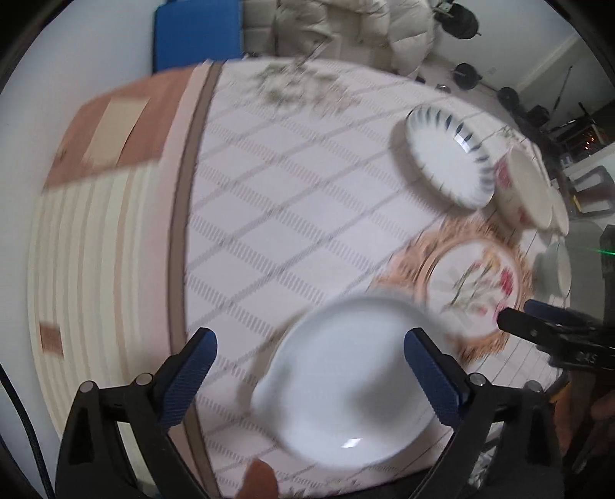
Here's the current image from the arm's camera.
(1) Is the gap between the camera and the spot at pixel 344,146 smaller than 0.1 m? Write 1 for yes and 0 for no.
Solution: 0
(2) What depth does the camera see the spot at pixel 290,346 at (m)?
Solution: 0.232 m
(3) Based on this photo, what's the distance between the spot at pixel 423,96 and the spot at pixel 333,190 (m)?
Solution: 0.298 m
